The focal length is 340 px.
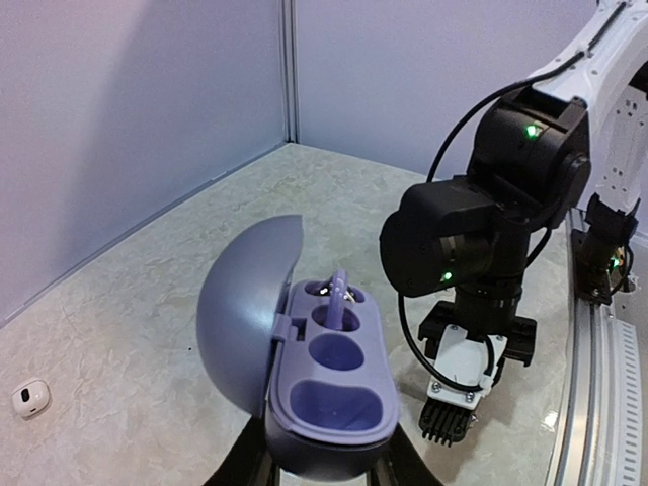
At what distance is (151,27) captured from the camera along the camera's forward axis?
0.486m

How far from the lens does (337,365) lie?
0.080m

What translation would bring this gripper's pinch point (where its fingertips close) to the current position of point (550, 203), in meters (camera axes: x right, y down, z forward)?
(0.146, -0.075, 0.094)

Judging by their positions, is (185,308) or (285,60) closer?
(185,308)

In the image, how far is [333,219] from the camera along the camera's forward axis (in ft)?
1.961

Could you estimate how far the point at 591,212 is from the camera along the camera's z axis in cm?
42.2

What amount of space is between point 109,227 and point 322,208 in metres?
0.401

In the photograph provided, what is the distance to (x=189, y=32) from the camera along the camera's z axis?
0.559m

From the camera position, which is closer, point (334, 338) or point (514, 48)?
point (334, 338)

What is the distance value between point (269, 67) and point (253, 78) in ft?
0.218

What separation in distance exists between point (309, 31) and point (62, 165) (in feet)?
2.120

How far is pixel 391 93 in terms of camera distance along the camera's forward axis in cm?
74.6

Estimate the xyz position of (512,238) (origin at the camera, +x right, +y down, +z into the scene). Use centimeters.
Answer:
(13.3, 0.0, 21.5)

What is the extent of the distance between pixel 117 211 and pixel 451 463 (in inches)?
25.12

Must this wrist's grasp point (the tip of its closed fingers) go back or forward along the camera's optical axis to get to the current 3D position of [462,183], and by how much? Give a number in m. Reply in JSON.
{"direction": "forward", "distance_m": 0.129}

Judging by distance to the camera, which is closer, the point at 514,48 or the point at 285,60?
the point at 514,48

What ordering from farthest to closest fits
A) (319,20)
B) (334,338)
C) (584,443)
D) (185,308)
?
(319,20) → (185,308) → (584,443) → (334,338)

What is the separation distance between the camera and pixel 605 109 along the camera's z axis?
188mm

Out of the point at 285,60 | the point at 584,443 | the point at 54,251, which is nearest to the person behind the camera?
the point at 584,443

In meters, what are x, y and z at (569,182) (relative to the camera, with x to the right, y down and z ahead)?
(0.154, -0.035, 0.174)

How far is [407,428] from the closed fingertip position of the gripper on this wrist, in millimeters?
260

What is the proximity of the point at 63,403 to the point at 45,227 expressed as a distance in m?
0.297

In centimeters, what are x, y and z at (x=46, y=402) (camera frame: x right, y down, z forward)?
(-32.6, 19.4, 28.6)

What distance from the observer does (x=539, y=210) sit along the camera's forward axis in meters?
0.196

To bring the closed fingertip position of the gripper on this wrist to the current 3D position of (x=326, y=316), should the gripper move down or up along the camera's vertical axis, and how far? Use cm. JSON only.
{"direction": "up", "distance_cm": 3.2}

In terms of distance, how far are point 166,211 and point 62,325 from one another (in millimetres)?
312

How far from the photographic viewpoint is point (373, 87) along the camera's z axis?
0.761 m
